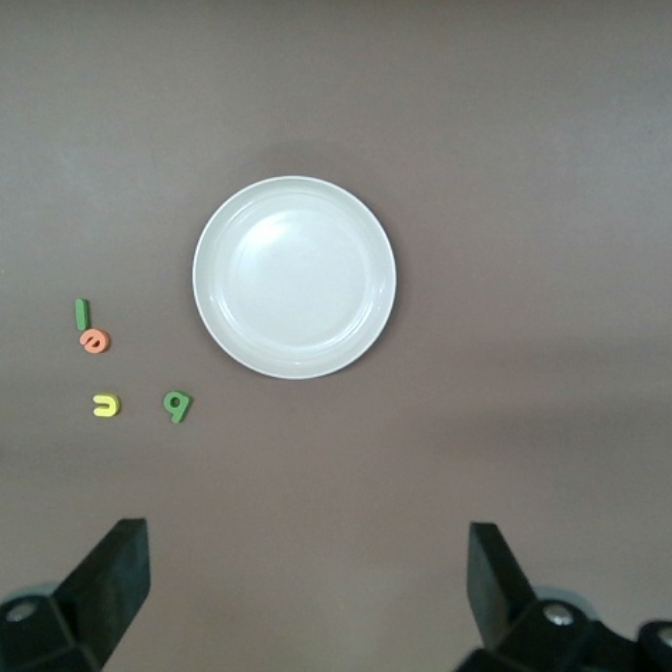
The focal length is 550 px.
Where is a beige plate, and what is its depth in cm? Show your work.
Location: (293, 276)
Opposite edges: (193, 277), (395, 277)
Size in pixels = 395 − 193 = 202 px
Actual size ≈ 19.8 cm
Distance from the camera = focal length × actual size / size in pixels = 550 × 19.8 / 202 = 53.9 cm
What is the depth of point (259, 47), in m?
0.520
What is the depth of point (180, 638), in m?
0.631
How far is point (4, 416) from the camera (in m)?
0.586
